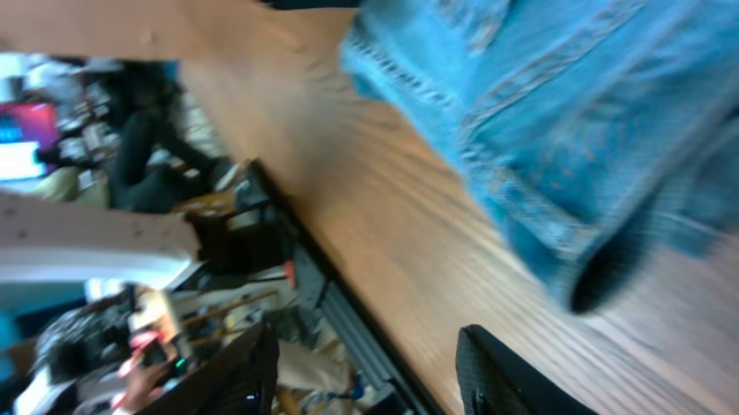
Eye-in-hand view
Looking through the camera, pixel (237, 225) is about 45.9 centimeters away.
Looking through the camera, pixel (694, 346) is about 20.5 centimeters away.
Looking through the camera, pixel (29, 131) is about 241.5 centimeters away.
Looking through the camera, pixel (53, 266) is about 30.0 centimeters away.
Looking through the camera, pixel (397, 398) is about 37.8 centimeters away.
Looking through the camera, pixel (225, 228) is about 43.4 centimeters away.
